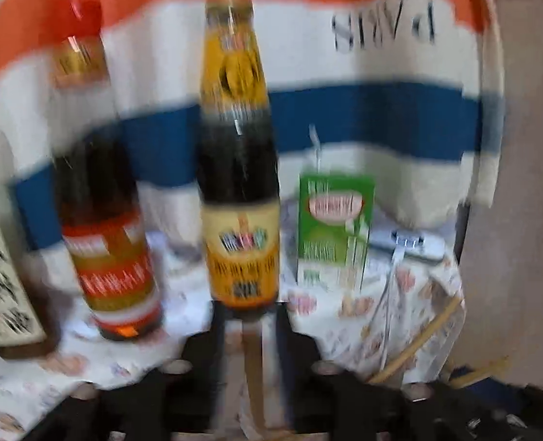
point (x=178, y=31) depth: 16.7 cm
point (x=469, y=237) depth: 31.7 cm
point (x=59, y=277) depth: 19.8 cm
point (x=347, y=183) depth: 24.4 cm
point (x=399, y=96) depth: 20.6 cm
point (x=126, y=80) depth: 18.8 cm
